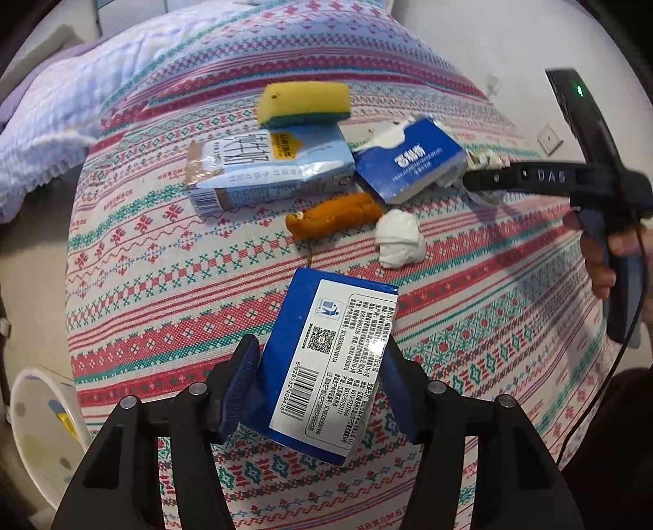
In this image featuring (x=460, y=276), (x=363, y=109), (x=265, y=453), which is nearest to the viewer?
(x=265, y=453)

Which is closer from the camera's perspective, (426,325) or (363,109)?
(426,325)

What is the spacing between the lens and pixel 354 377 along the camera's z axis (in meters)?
0.10

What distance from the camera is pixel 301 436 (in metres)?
0.09

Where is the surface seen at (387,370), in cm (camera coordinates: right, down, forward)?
(2.7, 3.9, 9.5)

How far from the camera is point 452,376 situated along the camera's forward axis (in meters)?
0.14

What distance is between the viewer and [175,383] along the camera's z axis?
4.69 inches

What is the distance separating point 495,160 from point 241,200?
0.19m

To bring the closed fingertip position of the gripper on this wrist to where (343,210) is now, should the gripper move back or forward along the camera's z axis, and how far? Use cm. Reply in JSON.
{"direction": "forward", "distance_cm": 2.5}

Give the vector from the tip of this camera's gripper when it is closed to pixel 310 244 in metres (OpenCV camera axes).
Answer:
(-0.006, -0.055, 0.030)

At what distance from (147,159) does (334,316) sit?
0.23 m

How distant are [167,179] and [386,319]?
19.9cm

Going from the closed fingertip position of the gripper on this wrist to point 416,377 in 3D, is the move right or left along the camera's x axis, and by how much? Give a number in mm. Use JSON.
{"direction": "right", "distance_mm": 35}

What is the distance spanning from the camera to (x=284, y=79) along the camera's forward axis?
23.4 centimetres

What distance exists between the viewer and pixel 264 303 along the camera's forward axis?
0.470 feet

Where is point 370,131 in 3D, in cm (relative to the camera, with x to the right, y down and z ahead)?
(5.0, -14.3, 21.6)

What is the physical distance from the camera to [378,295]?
112 mm

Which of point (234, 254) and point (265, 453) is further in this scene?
point (234, 254)

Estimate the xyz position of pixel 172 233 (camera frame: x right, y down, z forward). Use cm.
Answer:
(-10.5, -3.0, 15.5)

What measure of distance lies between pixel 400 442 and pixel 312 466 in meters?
0.05

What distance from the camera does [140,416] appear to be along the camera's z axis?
0.180 feet

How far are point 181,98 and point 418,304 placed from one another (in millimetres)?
322

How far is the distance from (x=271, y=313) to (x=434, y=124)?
198 mm

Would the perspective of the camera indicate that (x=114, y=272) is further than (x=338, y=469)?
Yes

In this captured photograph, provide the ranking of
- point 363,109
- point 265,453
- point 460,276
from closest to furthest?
point 265,453 < point 460,276 < point 363,109

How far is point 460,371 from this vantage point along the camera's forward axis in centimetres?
13.7

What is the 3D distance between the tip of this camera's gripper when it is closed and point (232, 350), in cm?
4.9
